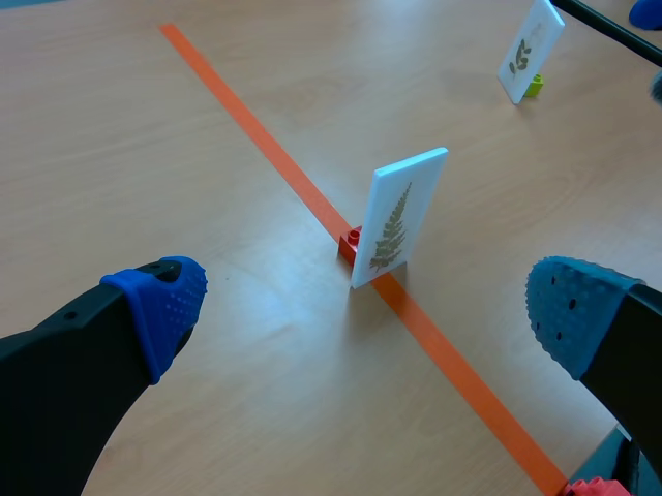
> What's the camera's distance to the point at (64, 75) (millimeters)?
Its depth is about 380 millimeters.
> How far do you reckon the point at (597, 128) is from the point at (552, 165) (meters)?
~0.100 meters
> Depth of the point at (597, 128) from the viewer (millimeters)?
Looks like 448 millimeters.
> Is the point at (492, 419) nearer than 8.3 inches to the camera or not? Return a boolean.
false
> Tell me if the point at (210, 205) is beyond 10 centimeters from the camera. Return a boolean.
true
